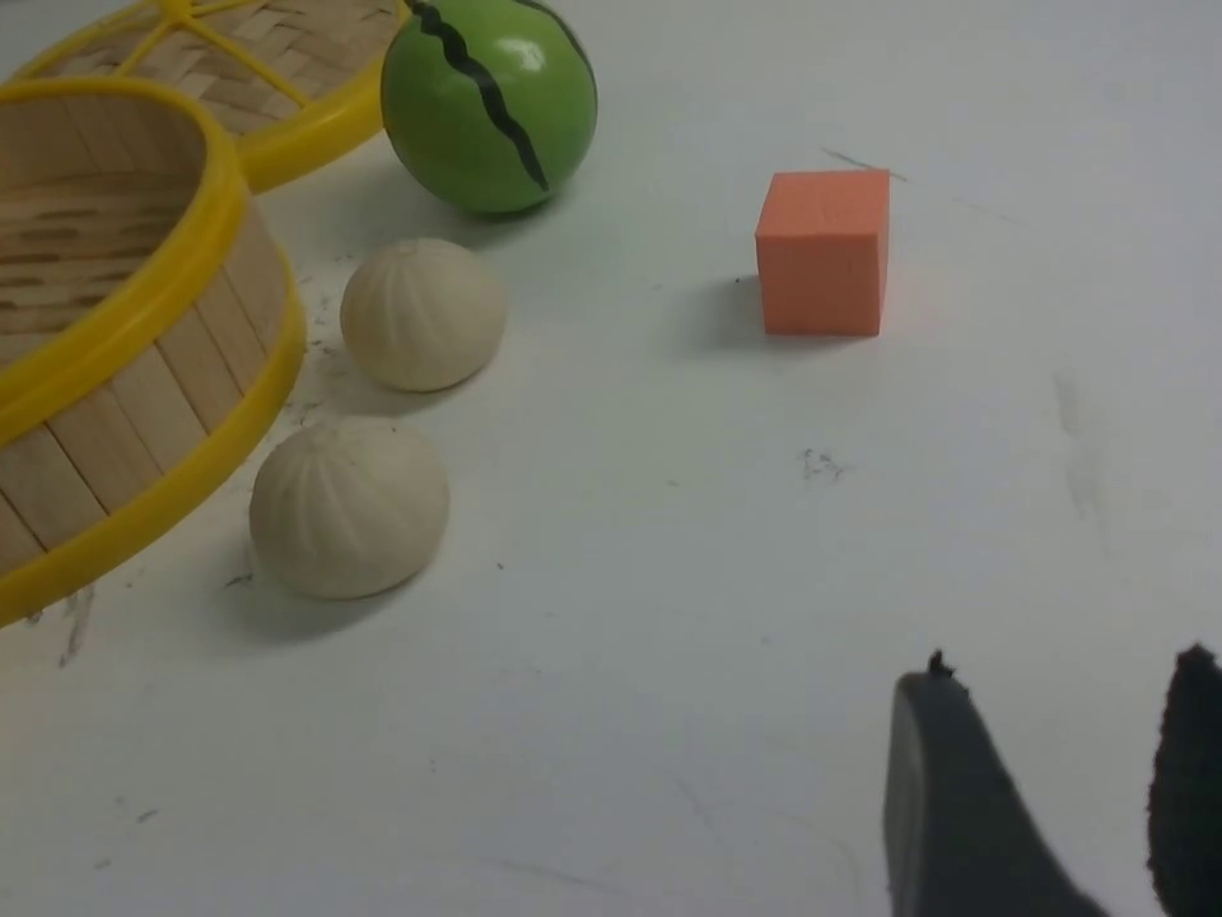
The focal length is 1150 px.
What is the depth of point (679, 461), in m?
0.317
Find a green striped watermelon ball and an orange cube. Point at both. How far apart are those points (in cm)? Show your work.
Green striped watermelon ball: pixel (488, 71), depth ≈ 37.7 cm
Orange cube: pixel (821, 227), depth ≈ 32.1 cm
Offset in the image plane ≈ 11.6 cm
Depth offset = 37.7 − 32.1 = 5.6 cm
Total distance = √(offset in the image plane² + depth offset²) = √(11.6² + 5.6²) = 12.9 cm
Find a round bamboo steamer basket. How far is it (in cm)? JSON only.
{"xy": [103, 352], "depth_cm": 30.1}
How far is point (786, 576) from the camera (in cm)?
28.1
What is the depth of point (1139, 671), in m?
0.243
